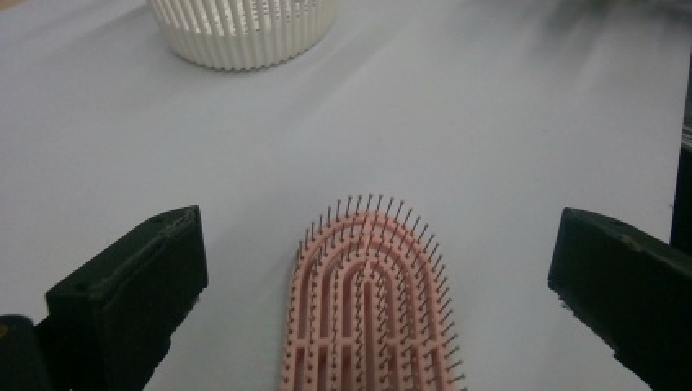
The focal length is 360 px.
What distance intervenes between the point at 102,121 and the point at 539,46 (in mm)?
338

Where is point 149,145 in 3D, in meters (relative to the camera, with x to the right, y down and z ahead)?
(-0.123, -0.031, 0.221)

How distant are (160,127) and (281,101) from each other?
80 mm

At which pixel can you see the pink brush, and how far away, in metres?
(371, 300), 0.157 metres

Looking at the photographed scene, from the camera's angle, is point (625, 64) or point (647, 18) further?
point (647, 18)

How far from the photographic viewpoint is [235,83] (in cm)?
25.4

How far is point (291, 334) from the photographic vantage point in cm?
15.2

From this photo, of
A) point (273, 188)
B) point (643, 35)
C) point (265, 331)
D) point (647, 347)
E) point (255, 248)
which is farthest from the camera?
point (643, 35)

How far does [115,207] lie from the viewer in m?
0.20

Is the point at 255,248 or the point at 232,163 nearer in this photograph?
the point at 255,248

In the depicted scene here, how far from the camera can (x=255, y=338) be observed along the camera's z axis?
162 millimetres

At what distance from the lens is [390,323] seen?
0.15m

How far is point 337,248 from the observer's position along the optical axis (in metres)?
0.17

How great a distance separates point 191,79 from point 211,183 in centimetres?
9.7

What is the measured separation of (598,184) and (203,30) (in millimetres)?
271

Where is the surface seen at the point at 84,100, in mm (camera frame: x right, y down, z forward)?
(-179, -66, 240)

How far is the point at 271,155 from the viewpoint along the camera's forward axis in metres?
0.22

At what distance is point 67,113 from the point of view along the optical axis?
233 millimetres
